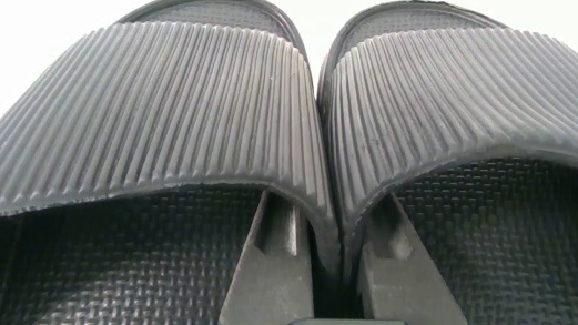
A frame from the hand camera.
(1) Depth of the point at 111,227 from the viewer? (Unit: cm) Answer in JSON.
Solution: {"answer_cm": 9.4}
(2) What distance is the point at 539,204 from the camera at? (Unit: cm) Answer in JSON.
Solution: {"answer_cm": 9.8}
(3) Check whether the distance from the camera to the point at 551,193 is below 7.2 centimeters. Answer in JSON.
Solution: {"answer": false}
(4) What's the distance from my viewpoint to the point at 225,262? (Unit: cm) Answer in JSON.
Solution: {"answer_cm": 9.1}
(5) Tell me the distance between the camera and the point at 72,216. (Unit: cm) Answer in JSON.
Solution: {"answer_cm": 9.4}
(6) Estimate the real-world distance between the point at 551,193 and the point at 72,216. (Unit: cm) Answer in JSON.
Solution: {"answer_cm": 12.9}
